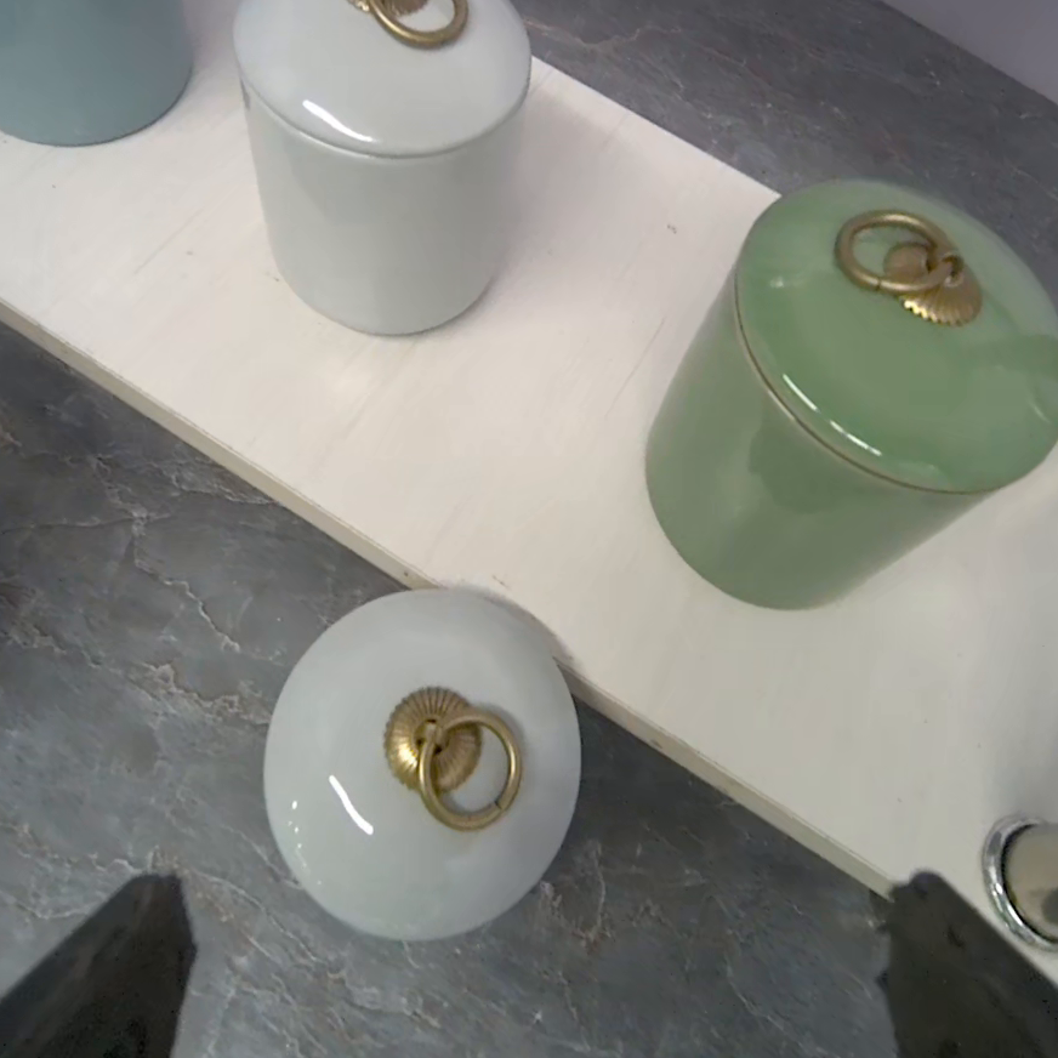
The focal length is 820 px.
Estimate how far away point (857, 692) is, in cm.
23.6
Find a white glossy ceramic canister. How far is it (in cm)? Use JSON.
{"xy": [379, 33], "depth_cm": 19.4}
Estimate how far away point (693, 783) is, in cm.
28.2
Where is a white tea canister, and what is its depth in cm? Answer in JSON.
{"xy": [419, 755], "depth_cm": 18.0}
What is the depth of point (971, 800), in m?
0.228
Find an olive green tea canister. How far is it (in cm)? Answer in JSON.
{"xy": [872, 381], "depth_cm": 17.1}
